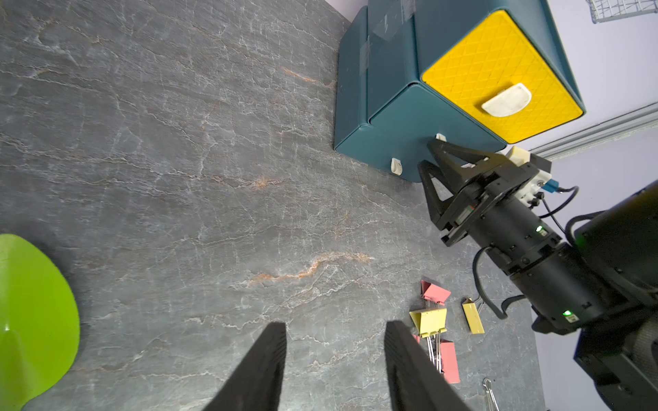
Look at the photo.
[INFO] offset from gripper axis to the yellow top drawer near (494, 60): right 13.7 centimetres and up 10.0 centimetres
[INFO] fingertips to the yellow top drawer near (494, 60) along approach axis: 16.1 centimetres
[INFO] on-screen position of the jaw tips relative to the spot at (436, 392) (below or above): above
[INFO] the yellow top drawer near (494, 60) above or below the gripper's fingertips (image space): above
